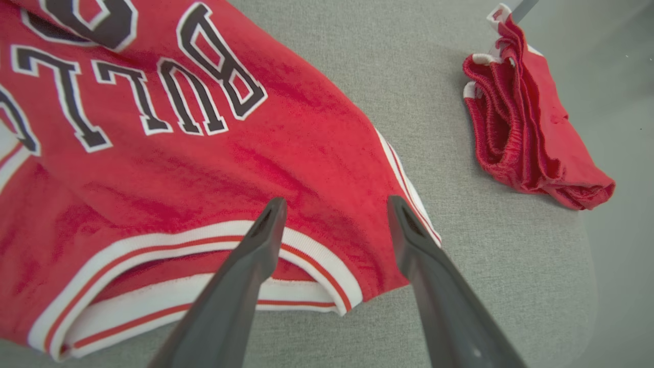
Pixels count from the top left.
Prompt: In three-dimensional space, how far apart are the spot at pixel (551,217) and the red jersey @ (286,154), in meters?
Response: around 0.256 m

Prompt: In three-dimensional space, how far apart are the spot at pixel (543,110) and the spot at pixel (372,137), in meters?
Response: around 0.139 m

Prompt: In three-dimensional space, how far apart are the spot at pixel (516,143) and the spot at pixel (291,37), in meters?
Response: around 0.197 m

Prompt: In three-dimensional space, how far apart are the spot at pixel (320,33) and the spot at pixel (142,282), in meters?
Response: around 0.221 m

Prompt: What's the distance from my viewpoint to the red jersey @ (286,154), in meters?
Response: around 0.154 m

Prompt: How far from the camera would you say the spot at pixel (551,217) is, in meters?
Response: around 0.232 m

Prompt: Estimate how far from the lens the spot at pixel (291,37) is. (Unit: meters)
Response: around 0.206 m

